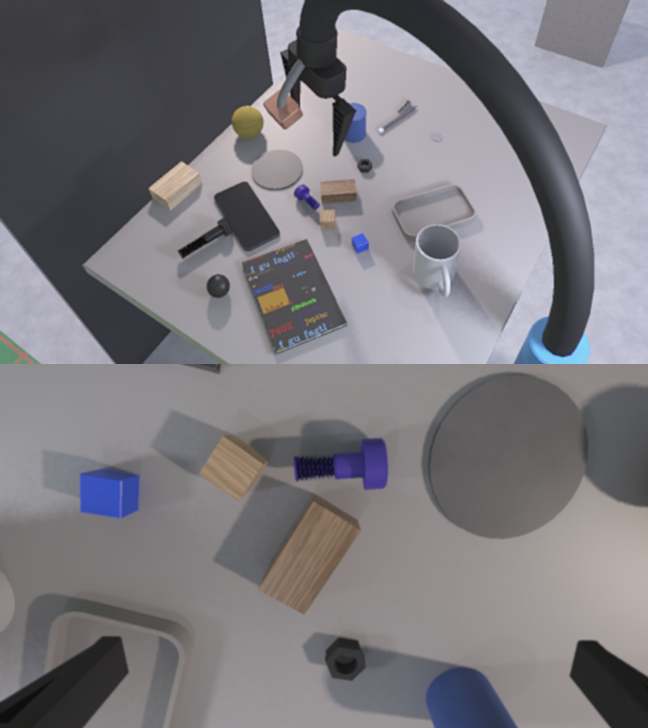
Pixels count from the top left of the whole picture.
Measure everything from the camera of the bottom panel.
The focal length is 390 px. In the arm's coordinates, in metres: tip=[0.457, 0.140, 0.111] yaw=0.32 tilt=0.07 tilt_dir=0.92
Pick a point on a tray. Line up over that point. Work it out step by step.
Tray: at (134, 703)
Spot straight below the gripper: (337, 516)
Gap right in the picture ≈ -0.148 m
Gap up in the picture ≈ -0.148 m
Picture right, in the arm's axes = (cos(yaw), sin(yaw)) = (cos(0.32), sin(0.32)) = (0.949, 0.315)
Picture up, in the arm's axes = (-sin(yaw), cos(yaw)) = (-0.315, 0.949)
Move = gap right × picture right + gap up × picture up = -0.148 × (0.949, 0.315) + (-0.148) × (-0.315, 0.949) = (-0.094, -0.187) m
Goal = tip + move = (0.457, 0.140) + (-0.094, -0.187) = (0.363, -0.047) m
Distance to move = √((-0.094)² + (-0.187)²) = 0.209 m
Already lined up (within 0.02 m)? 0.209 ≥ 0.02, so no
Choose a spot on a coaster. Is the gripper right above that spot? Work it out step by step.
Coaster: at (508, 457)
Spot straight below the gripper: (337, 516)
Gap right in the picture ≈ 0.111 m
Gap up in the picture ≈ 0.033 m
Picture right, in the arm's axes = (cos(yaw), sin(yaw)) = (cos(0.32), sin(0.32)) = (0.949, 0.315)
Picture up, in the arm's axes = (-sin(yaw), cos(yaw)) = (-0.315, 0.949)
Move = gap right × picture right + gap up × picture up = 0.111 × (0.949, 0.315) + 0.033 × (-0.315, 0.949) = (0.095, 0.066) m
Goal = tip + move = (0.457, 0.140) + (0.095, 0.066) = (0.552, 0.206) m
Distance to move = √(0.095² + 0.066²) = 0.116 m
Lined up (within 0.02 m)? 0.116 ≥ 0.02, so no
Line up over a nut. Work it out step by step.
Nut: at (348, 667)
Spot straight below the gripper: (337, 516)
Gap right in the picture ≈ 0.009 m
Gap up in the picture ≈ -0.119 m
Picture right, in the arm's axes = (cos(yaw), sin(yaw)) = (cos(0.32), sin(0.32)) = (0.949, 0.315)
Picture up, in the arm's axes = (-sin(yaw), cos(yaw)) = (-0.315, 0.949)
Move = gap right × picture right + gap up × picture up = 0.009 × (0.949, 0.315) + (-0.119) × (-0.315, 0.949) = (0.046, -0.110) m
Goal = tip + move = (0.457, 0.140) + (0.046, -0.110) = (0.503, 0.030) m
Distance to move = √(0.046² + (-0.110)²) = 0.119 m
Already lined up (within 0.02 m)? 0.119 ≥ 0.02, so no
